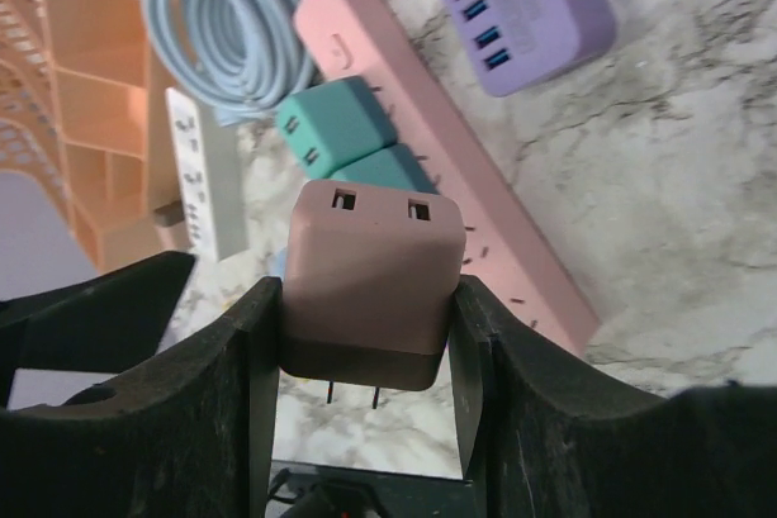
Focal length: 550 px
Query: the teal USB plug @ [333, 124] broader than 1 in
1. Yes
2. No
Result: 1.
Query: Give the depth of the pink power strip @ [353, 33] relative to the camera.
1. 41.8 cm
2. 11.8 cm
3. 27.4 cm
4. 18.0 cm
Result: 3.
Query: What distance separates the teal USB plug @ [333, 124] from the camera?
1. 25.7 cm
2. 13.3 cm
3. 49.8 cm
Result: 1.
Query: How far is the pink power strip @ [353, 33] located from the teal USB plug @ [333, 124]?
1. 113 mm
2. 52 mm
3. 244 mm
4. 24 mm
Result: 2.
